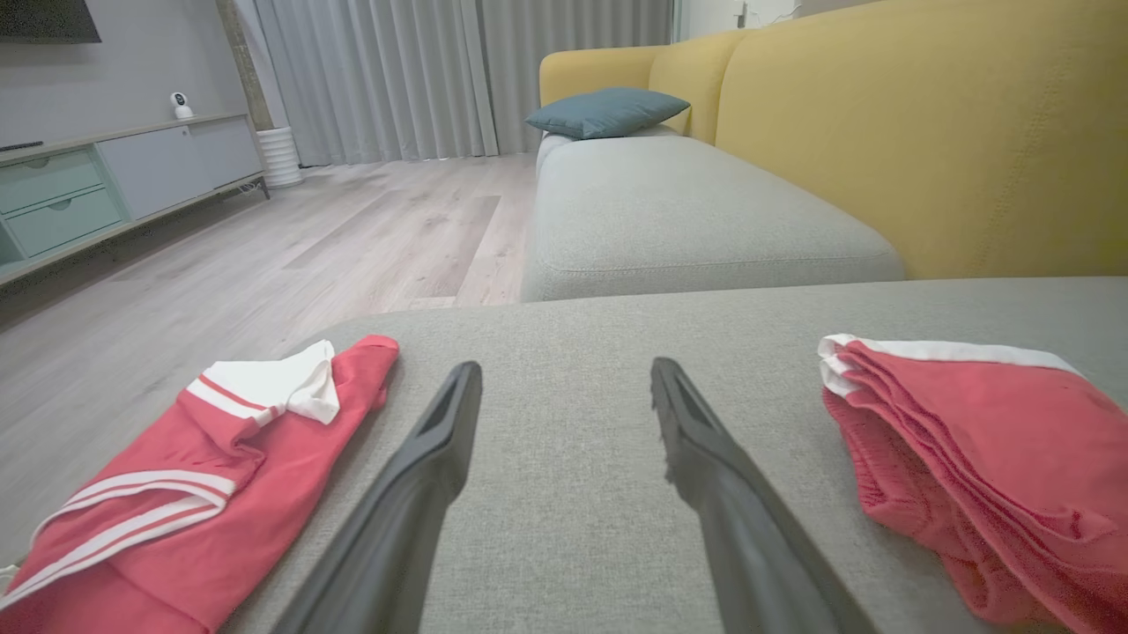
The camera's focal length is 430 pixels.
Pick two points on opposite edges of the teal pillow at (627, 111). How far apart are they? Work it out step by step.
True span ≈ 65.1 cm
Edge pixels: (527, 118), (688, 107)
Apparent span = √((688 − 527)² + (118 − 107)²) = 161 px
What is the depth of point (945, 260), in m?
0.597
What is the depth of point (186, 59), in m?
2.378
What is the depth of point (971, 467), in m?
0.155
